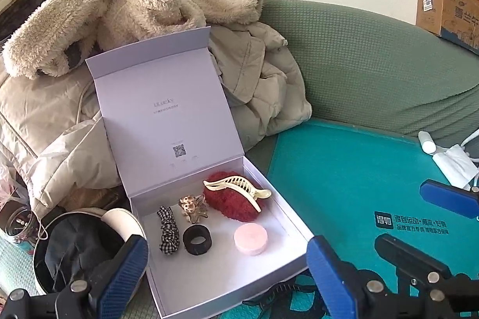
> If the black-and-white hat were moved halfway toward the gold clip seen at 192,209, would it then be left of the gold clip seen at 192,209 in the camera's view?
Yes.
> Which side of the fleece, right or left from the camera's view, is farther from the red fluffy clip seen at 227,204 for a hand to reach in?
Left.
> To make the red fluffy clip seen at 227,204 bump the fleece by a sideways shove, should the shove go leftward or rightward, as the camera sees it?
Leftward.
> If the checkered scrunchie should be pushed toward the black-and-white hat, do the fingers go on its left or right side in the camera image?
Right.
